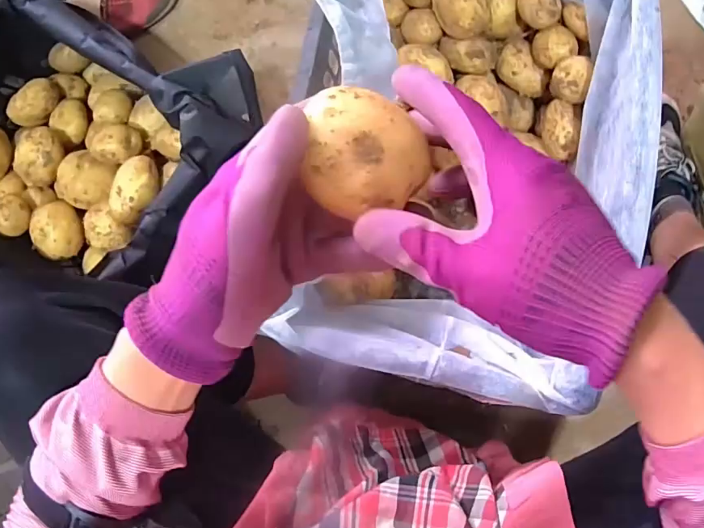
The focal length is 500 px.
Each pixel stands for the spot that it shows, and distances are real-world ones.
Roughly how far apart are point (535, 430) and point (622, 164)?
0.426 m

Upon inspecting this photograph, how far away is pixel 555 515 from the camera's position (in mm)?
319

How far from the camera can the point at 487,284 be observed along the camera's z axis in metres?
0.192

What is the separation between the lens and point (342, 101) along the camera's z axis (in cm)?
21.8

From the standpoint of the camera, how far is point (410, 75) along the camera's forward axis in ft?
0.750

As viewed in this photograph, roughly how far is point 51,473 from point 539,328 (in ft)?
0.898

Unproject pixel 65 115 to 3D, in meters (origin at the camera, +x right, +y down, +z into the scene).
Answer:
(-0.431, -0.246, 0.652)

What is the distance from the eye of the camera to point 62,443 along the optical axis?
22.9 cm

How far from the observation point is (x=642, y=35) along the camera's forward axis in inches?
15.11

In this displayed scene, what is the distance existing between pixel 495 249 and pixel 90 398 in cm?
21.7

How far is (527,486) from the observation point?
37.9 cm

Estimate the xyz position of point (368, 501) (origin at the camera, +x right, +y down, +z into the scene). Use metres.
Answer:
(0.017, 0.204, 0.395)

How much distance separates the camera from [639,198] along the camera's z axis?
387 millimetres

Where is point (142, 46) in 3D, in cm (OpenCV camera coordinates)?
(-36.9, -41.2, 79.3)

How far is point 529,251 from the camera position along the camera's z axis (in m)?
0.184
